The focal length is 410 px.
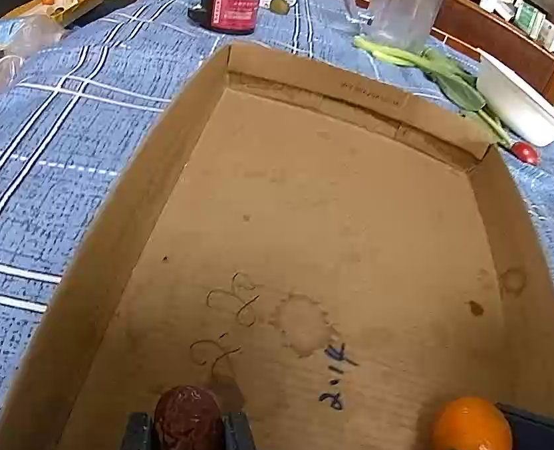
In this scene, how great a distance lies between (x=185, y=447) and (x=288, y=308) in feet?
0.25

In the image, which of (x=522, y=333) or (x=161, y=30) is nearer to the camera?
(x=522, y=333)

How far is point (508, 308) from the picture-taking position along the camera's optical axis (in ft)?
0.68

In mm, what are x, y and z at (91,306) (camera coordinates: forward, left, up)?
(125, 62, -26)

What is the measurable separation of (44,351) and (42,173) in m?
0.12

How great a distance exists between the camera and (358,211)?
0.727 ft

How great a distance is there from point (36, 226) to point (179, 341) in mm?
87

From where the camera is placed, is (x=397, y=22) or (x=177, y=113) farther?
(x=397, y=22)

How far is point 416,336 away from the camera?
0.17 m

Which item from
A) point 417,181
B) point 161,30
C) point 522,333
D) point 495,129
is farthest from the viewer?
point 495,129

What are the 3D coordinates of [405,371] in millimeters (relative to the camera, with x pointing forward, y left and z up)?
(159, -56, -58)

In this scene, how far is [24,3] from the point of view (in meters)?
0.93

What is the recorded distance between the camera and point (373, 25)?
443mm

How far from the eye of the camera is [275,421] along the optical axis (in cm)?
13.0

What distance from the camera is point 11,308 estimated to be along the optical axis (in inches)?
5.20

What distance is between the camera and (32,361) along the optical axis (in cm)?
9.0

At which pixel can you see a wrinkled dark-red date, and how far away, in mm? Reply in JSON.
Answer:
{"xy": [187, 437], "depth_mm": 99}

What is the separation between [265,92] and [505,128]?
30.9 centimetres
